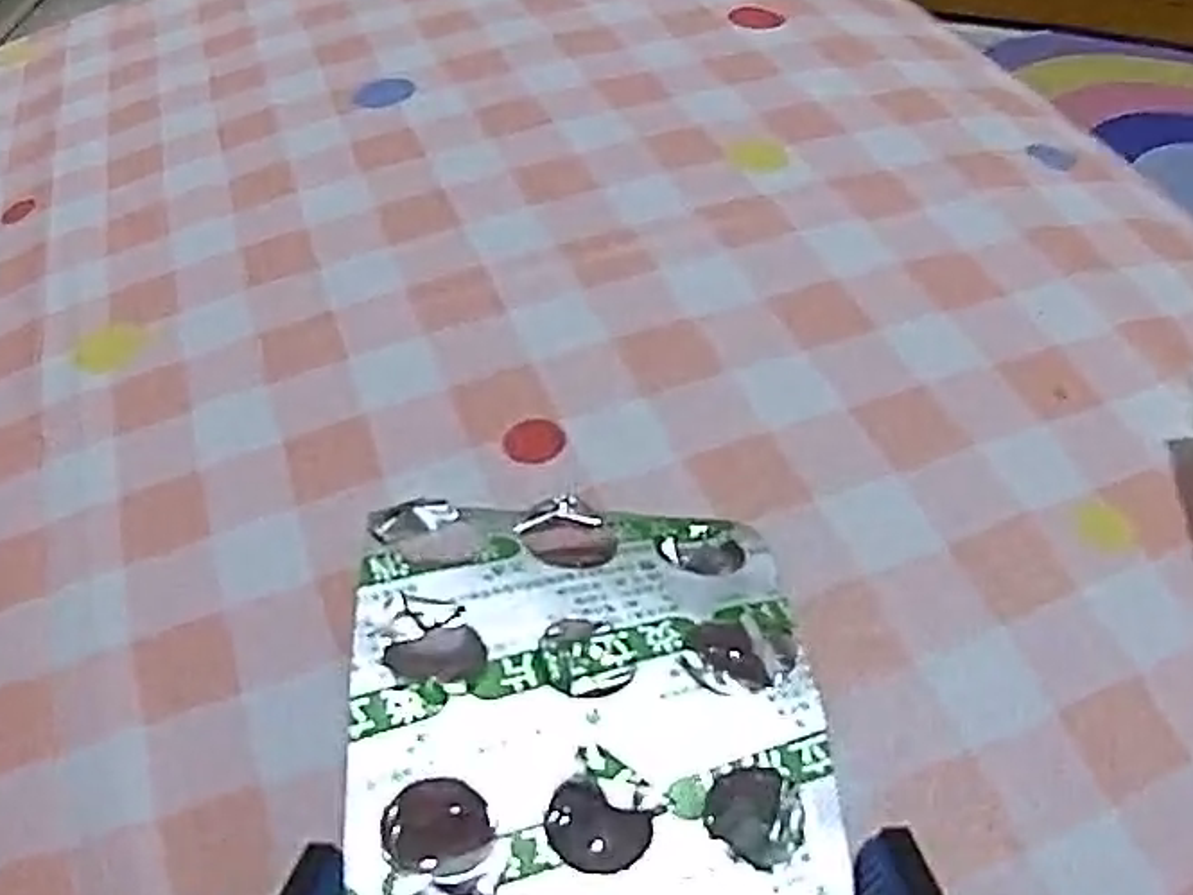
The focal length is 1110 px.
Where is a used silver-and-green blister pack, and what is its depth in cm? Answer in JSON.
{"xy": [592, 847], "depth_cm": 11.8}
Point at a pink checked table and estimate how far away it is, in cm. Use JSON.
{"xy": [252, 255], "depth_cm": 20.9}
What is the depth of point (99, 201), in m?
0.229
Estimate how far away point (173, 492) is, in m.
0.172
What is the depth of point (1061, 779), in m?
0.135
